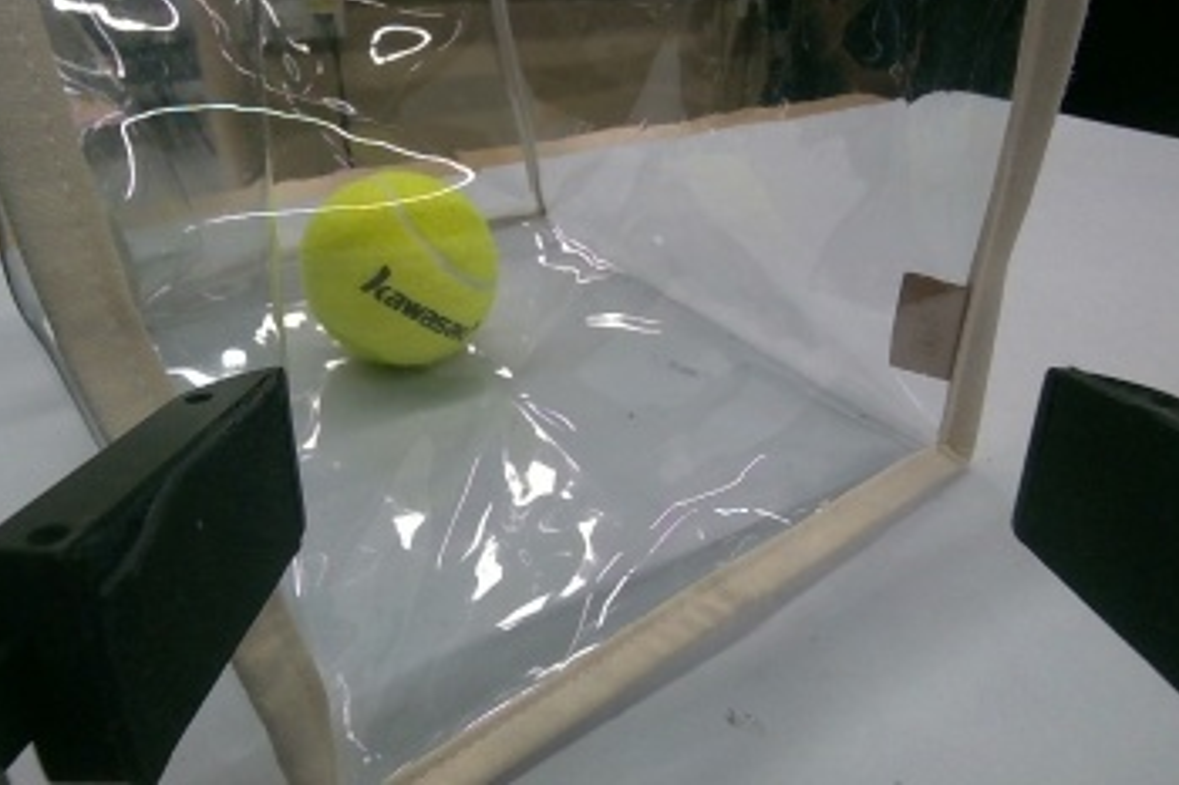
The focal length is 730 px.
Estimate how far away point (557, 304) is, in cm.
31.1
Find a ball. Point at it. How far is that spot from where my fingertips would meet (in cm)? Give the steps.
Where the fingertips would meet: at (645, 422), depth ~ 11.2 cm
Ball: at (402, 271), depth ~ 23.3 cm
Ahead = object depth - fingertip depth = 23.3 - 11.2 = 12.1 cm
Right of the fingertips ~ -6.6 cm
Down from the fingertips ~ -4.1 cm
Straight-line distance = sqrt(ahead**2 + right**2 + down**2) = sqrt(12.1**2 + (-6.6)**2 + (-4.1)**2) = 14.4 cm
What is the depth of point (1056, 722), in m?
0.15
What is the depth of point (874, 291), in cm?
24.0
